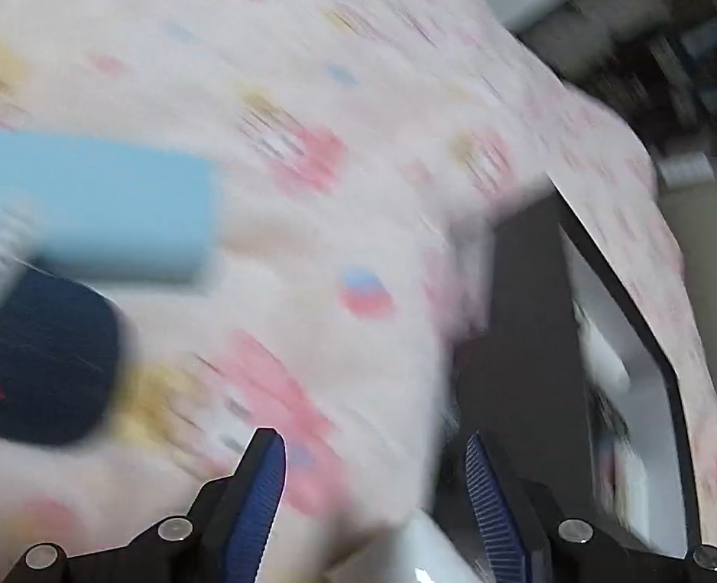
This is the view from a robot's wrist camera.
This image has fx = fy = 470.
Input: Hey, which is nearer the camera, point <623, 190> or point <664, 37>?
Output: Point <623, 190>.
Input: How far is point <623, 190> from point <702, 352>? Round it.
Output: 40 cm.
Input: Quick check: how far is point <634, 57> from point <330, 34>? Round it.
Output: 187 cm.
